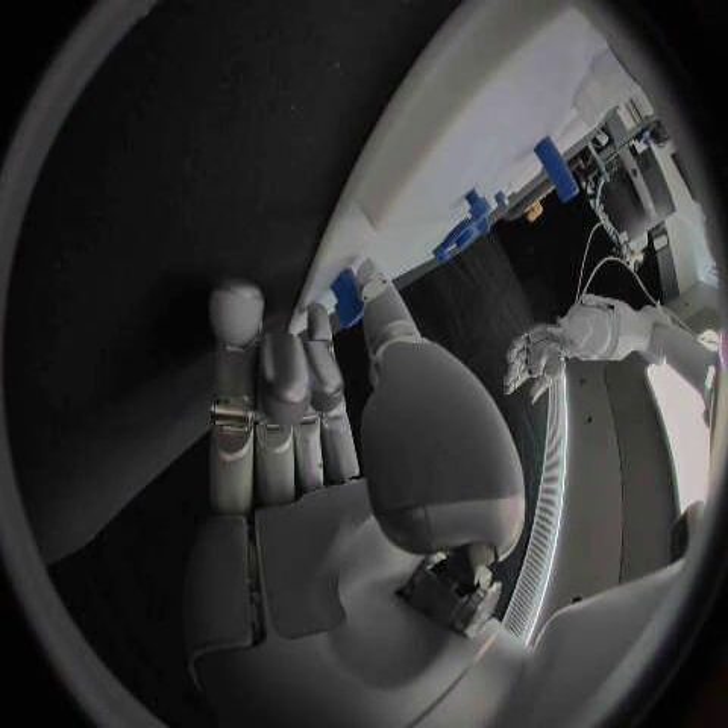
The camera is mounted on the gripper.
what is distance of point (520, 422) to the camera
47.5 in
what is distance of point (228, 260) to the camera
2.4 in
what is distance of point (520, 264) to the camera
76.0 in
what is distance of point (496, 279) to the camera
61.1 in
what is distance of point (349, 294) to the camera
4.6 in
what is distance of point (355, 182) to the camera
2.5 in
